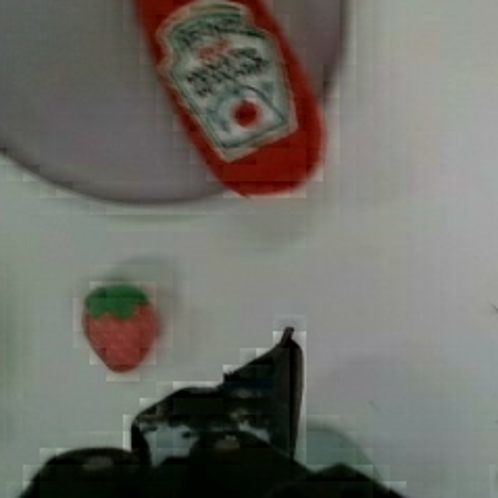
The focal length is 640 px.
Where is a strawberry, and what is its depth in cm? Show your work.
Location: (119, 326)
Opposite edges: (120, 284), (120, 371)
Size in the image = 371 − 284 = 87 px
True size ≈ 5.2 cm
Distance from the camera = focal length × true size / size in the image = 640 × 5.2 / 87 = 38.3 cm
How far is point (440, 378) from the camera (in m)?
0.374
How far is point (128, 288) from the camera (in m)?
0.390
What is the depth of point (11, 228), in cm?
40.4
